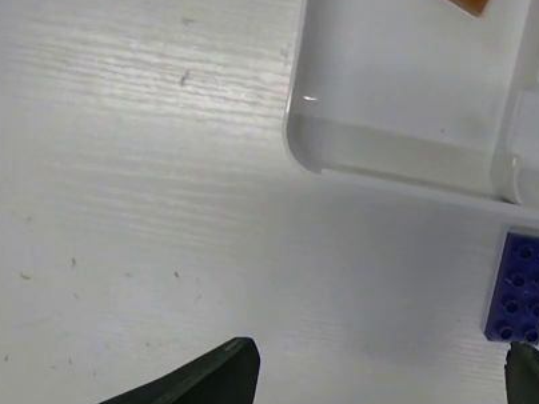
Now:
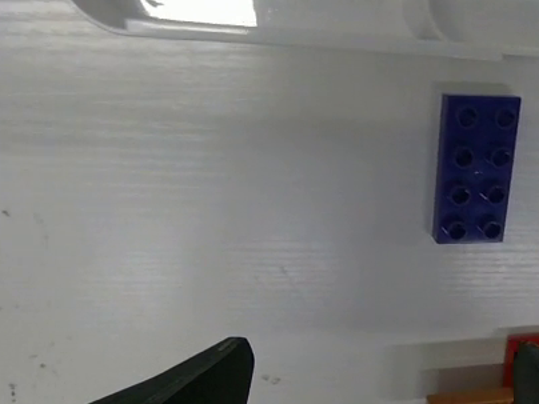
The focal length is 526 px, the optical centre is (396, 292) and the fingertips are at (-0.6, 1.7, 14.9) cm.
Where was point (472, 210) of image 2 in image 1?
[518, 319]
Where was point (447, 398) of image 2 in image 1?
out of view
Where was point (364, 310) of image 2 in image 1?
[421, 384]
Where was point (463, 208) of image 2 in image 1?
[512, 317]
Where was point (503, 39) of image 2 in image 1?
out of view
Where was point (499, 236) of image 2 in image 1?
[536, 341]
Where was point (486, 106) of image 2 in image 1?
out of view
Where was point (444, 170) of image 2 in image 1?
[502, 286]
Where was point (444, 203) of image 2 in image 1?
[499, 311]
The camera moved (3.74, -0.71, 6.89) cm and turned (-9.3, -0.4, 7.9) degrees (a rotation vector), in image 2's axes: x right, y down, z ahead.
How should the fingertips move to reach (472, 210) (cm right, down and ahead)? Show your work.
Same point in image 1: (518, 319)
Lens distortion: small
With the camera's turn undone = (518, 319) rotated by (9.3, 0.4, -7.9) degrees = (519, 216)
Shift in x = 519 - 472 = 47 px
Pixels from centre = 519 - 396 = 123 px
Depth = (focal length * move right - pixels from centre * move ahead) / shift = (526 * 3.74 - 123 * 6.89) / 47 = (1967.24 - 847.47) / 47 = 1119.77 / 47 = 23.8 cm
Right of the camera = (x - centre x) * depth / focal length = (472 - 396) * 23.8 / 526 = 3.4 cm
Down from the camera = (y - centre y) * depth / focal length = (210 - 292) * 23.8 / 526 = -3.7 cm
From the fingertips = (right, down, depth) - fingertips = (3.4, -3.7, 23.8) - (-0.6, 1.7, 14.9) = (4.0, -5.4, 8.9) cm
Would the fingertips close on that exact spot? no
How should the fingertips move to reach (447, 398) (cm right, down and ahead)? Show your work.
Same point in image 1: out of view, so can't triangulate
Estimated depth ~ 25.4 cm
Right of the camera = (x - centre x) * depth / focal length = (447 - 396) * 25.4 / 526 = 2.5 cm
Down from the camera = (y - centre y) * depth / focal length = (398 - 292) * 25.4 / 526 = 5.1 cm
From the fingertips = (right, down, depth) - fingertips = (2.5, 5.1, 25.4) - (-0.6, 1.7, 14.9) = (3.1, 3.4, 10.5) cm
Would the fingertips close on that exact spot? no
